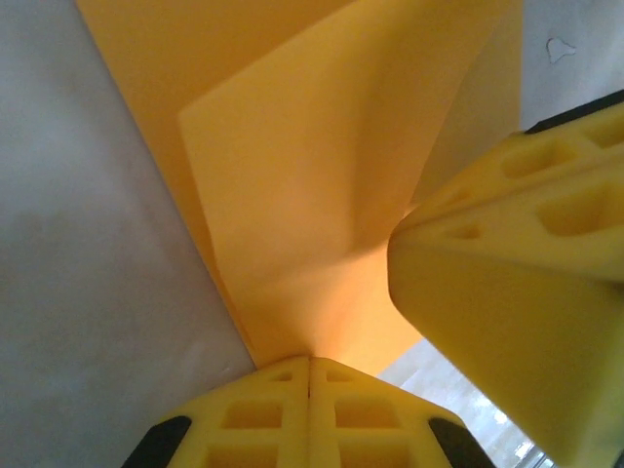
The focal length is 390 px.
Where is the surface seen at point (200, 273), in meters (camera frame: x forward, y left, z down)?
(0.071, 0.019, 0.007)

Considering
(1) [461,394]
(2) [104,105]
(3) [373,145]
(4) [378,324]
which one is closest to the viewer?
(2) [104,105]

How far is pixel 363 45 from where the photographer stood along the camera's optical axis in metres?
0.072

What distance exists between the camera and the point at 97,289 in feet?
0.202

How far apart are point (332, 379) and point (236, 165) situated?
0.159 feet

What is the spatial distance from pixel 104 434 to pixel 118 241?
0.038m

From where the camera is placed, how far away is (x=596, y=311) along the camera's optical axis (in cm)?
3.9

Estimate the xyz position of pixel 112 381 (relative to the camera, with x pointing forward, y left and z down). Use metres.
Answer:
(0.068, 0.034, 0.026)

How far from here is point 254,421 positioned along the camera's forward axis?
0.073 metres

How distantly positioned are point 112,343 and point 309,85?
5.7cm

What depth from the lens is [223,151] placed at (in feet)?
0.211

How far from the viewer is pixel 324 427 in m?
0.061

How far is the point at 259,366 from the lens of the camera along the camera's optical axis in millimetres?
85

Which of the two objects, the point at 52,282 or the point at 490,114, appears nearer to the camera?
the point at 52,282

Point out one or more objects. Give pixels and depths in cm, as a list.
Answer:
- sheet (322, 175): 7.7 cm

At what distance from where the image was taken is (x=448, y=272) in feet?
0.183

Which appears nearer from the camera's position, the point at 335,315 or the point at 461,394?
the point at 335,315

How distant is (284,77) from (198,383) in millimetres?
61
